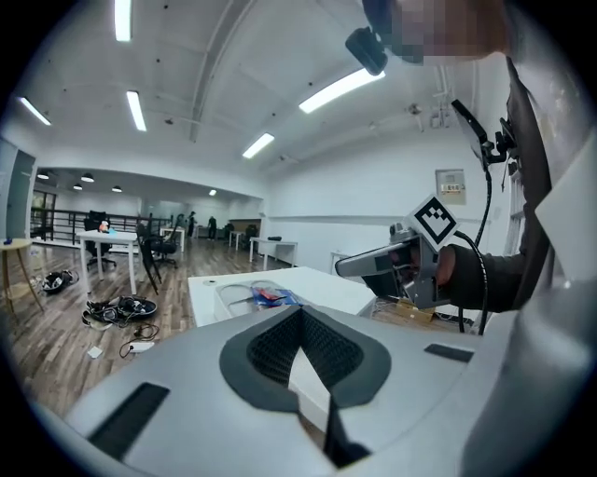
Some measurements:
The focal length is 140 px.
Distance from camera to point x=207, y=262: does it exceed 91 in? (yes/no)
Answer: yes
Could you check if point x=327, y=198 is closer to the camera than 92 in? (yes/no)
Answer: no
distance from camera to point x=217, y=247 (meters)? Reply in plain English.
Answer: In this image, the depth of point x=217, y=247 is roughly 5.169 m.
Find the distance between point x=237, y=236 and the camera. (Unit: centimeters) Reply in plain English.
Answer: In camera coordinates, point x=237, y=236 has a depth of 512.8 cm.
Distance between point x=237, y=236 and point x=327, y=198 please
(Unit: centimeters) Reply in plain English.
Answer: The distance from point x=237, y=236 to point x=327, y=198 is 376.3 cm.
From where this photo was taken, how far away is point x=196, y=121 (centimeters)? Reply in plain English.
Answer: The distance between the lens and point x=196, y=121 is 189.0 cm.
